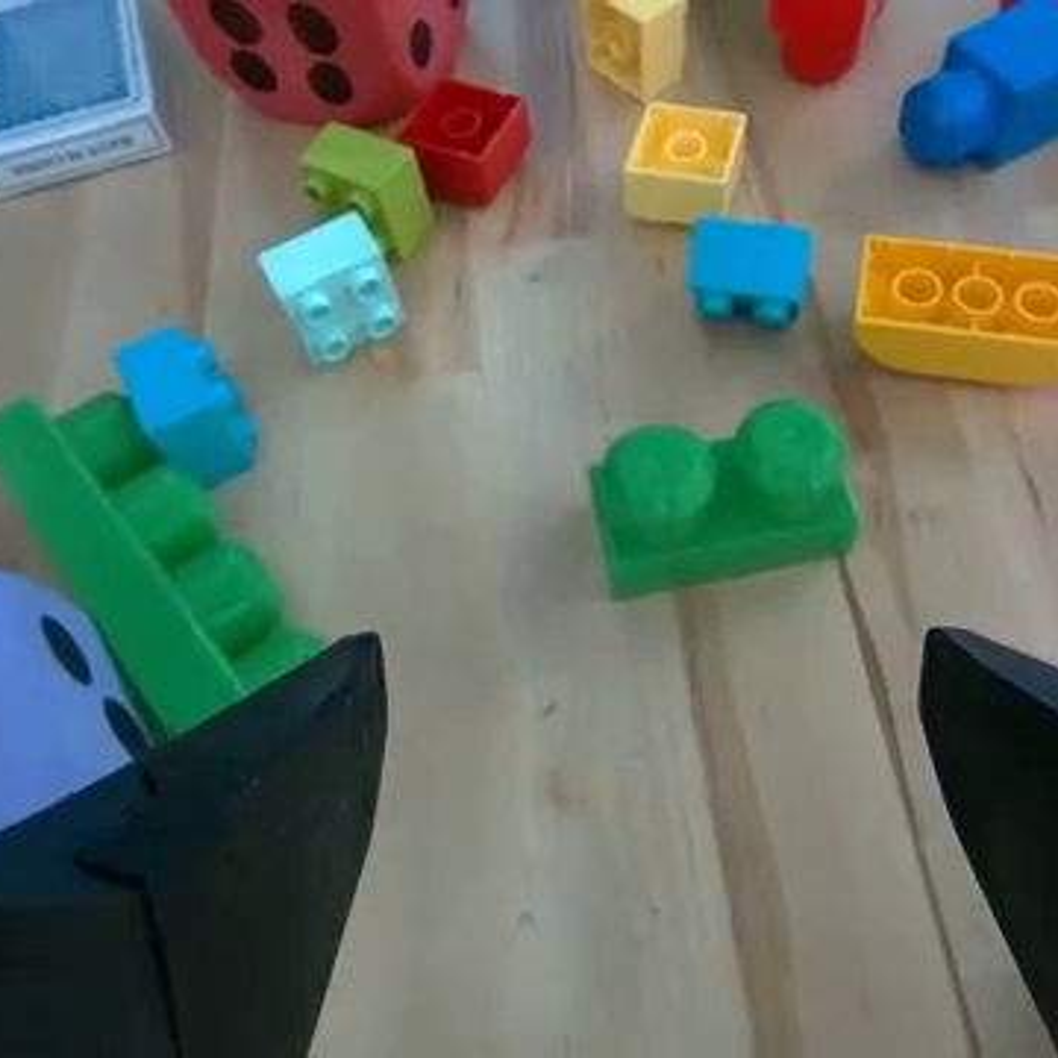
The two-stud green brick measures 1.4 inches across.
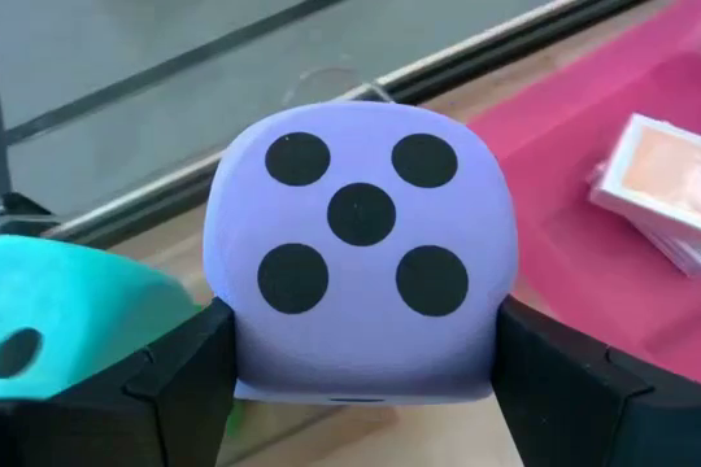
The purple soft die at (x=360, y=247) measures 2.9 inches across.
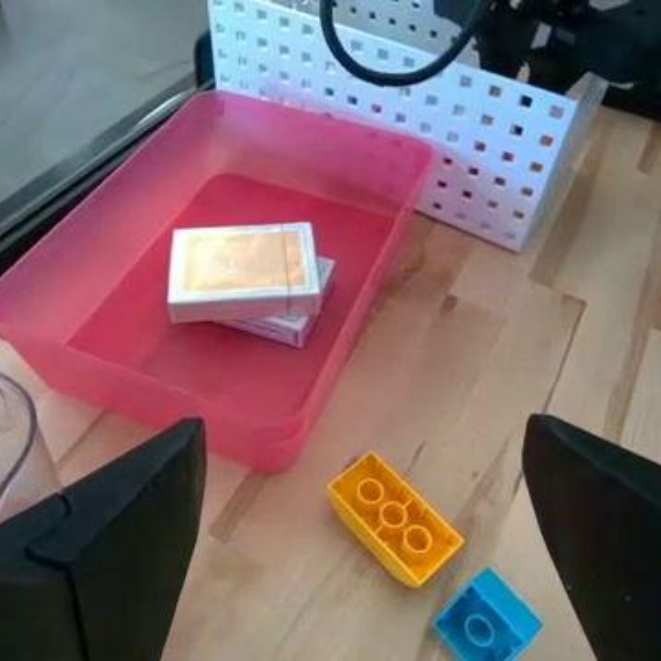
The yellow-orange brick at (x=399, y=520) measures 1.5 inches across.
